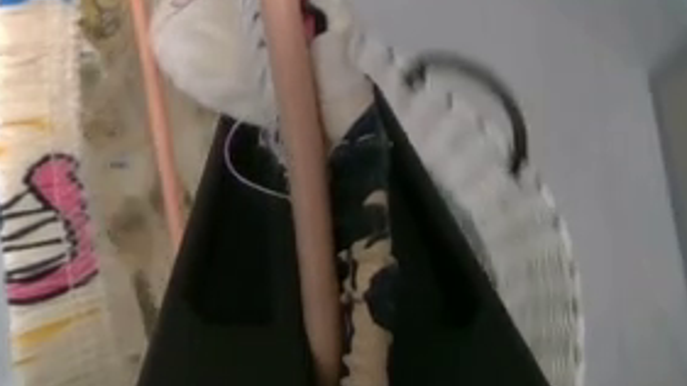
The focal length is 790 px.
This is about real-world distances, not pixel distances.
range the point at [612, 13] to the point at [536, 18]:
6.7 inches
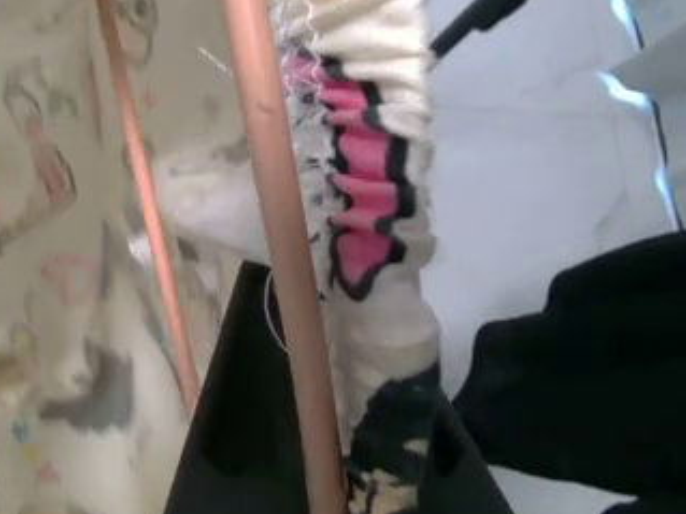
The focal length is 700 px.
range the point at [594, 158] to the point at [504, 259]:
12.8 inches
